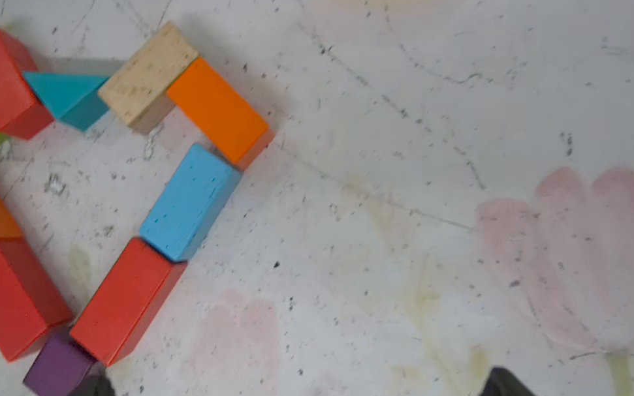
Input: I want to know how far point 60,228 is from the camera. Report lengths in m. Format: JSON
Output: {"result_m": 0.276}
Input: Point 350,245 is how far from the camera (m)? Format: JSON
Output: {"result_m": 0.273}
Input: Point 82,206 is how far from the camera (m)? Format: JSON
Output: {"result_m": 0.277}
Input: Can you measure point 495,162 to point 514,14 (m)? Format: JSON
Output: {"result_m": 0.092}
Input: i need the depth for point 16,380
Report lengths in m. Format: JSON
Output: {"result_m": 0.270}
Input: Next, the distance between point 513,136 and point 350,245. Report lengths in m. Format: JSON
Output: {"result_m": 0.118}
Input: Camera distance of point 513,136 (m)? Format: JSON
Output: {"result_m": 0.277}
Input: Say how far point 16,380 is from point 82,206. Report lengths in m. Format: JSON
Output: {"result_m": 0.104}
